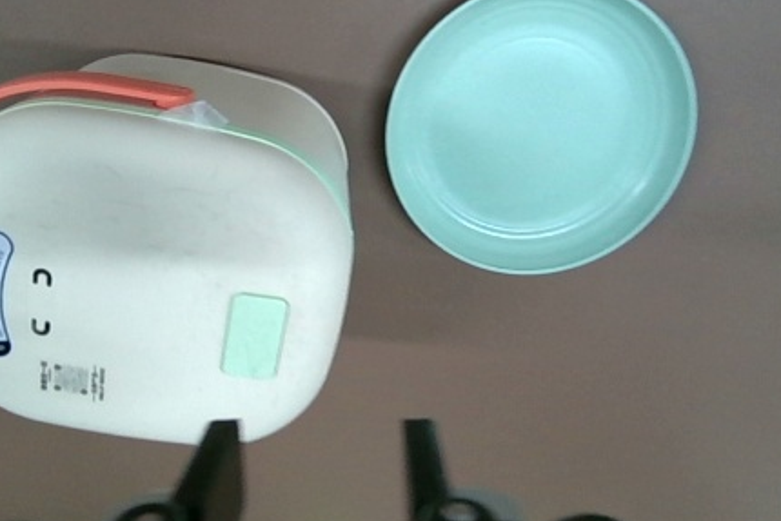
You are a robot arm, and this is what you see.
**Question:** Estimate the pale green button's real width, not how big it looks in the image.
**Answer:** 1.0 inches

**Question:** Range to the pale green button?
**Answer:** 12.3 inches

